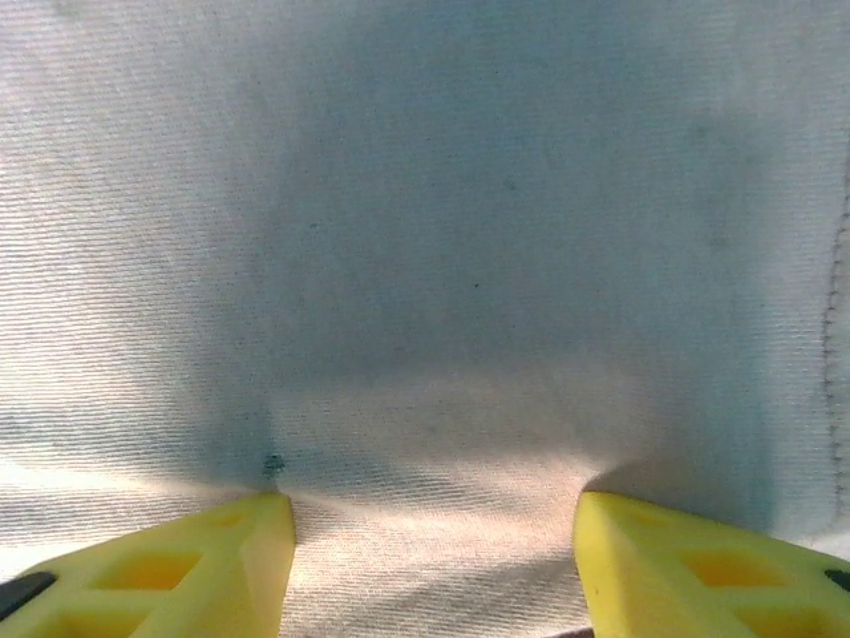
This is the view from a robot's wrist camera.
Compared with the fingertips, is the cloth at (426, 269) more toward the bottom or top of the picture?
top
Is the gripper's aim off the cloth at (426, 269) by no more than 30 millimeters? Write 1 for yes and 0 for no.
0
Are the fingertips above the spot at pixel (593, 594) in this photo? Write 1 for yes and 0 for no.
1
